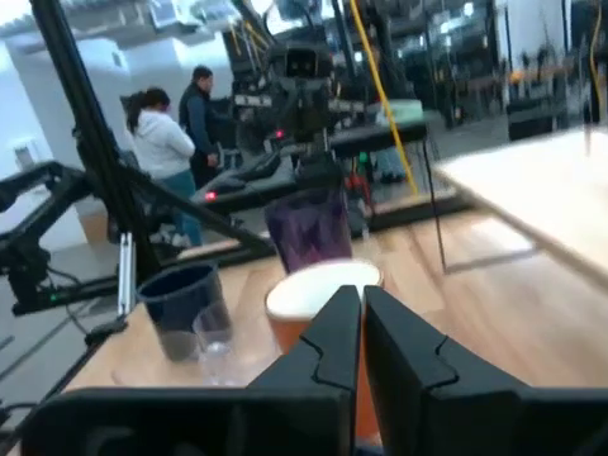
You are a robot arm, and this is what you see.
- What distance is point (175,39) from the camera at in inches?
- about 171.9 inches
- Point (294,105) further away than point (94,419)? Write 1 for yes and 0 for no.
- 1
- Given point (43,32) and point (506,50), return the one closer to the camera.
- point (43,32)
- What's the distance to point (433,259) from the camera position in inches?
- about 22.9 inches
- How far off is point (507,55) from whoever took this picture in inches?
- about 157.0 inches
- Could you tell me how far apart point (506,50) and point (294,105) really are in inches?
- about 170.1 inches
